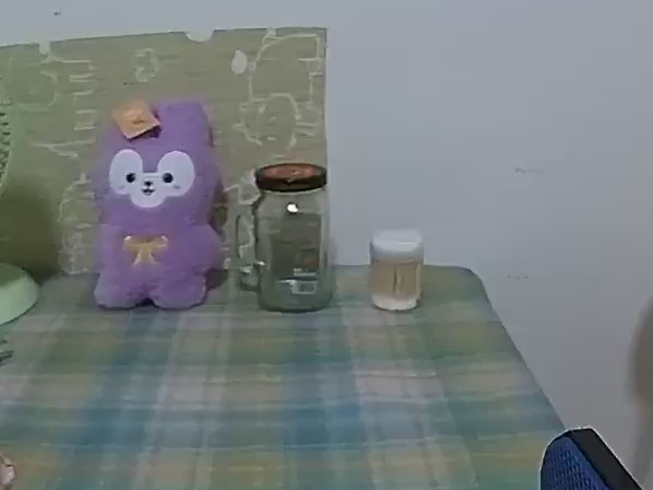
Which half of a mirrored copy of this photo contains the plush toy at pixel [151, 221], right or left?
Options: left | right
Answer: right
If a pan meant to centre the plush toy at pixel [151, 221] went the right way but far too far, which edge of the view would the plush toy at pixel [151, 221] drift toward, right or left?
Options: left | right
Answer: right
